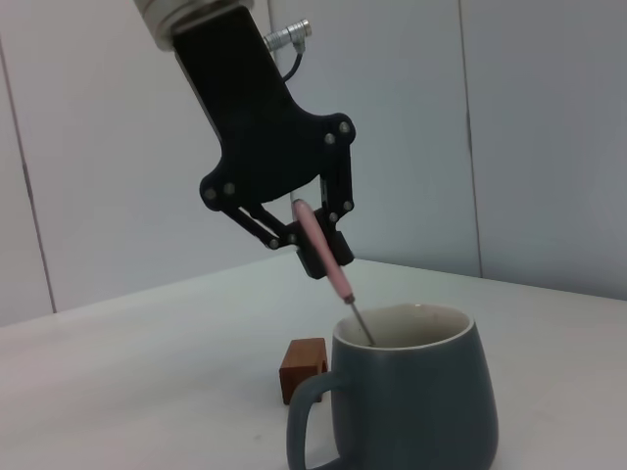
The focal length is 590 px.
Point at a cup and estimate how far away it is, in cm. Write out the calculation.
Pixel: (412, 397)
Endpoints: (299, 387), (491, 387)
Size in the image = 491 - 299 = 192 px
Actual size ≈ 10.2 cm
Depth = focal length × actual size / size in the image = 590 × 10.2 / 192 = 31.3 cm
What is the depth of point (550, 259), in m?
0.69
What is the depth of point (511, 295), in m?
0.67
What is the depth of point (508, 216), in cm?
72.1
